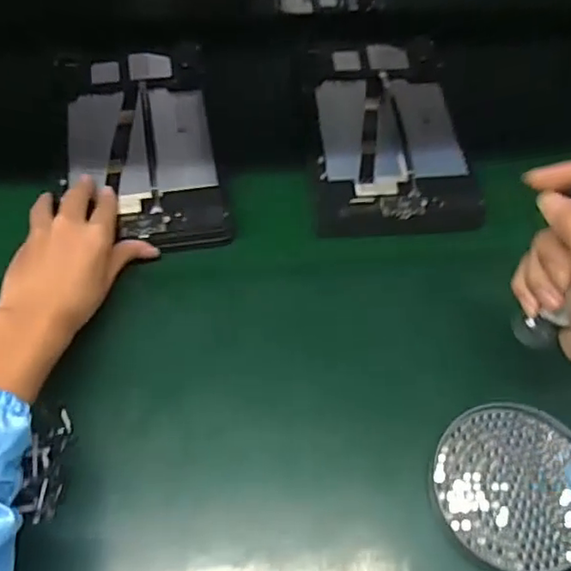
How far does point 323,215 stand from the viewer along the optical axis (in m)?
0.527

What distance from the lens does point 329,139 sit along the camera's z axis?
0.571 meters

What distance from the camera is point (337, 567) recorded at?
38.4cm

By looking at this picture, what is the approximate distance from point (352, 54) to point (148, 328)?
37.1cm

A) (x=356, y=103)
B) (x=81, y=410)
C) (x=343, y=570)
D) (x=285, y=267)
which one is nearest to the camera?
(x=343, y=570)

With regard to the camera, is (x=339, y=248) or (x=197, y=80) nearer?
(x=339, y=248)

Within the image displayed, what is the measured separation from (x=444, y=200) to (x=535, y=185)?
209 mm

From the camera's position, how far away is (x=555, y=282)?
31.9 cm

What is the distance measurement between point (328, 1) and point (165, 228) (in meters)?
0.373

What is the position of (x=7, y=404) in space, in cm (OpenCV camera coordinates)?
(-16.6, 7.2, 35.2)

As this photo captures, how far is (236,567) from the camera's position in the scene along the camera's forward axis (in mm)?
381

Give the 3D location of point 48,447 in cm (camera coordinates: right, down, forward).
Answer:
(-17.0, 11.7, 42.0)

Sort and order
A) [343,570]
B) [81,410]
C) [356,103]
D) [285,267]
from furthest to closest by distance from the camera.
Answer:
[356,103] > [285,267] > [81,410] > [343,570]

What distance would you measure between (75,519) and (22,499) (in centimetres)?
3.7

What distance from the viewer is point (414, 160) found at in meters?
0.554

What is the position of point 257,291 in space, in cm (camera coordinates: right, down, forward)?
(-2.4, 0.6, 49.9)

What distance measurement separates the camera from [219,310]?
1.609 feet

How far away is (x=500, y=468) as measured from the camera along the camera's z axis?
0.411m

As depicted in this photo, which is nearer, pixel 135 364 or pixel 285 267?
pixel 135 364

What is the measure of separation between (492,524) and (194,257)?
1.024 ft

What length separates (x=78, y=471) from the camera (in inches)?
16.39

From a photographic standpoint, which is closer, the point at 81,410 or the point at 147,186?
the point at 81,410

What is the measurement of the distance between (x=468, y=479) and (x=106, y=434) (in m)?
0.263
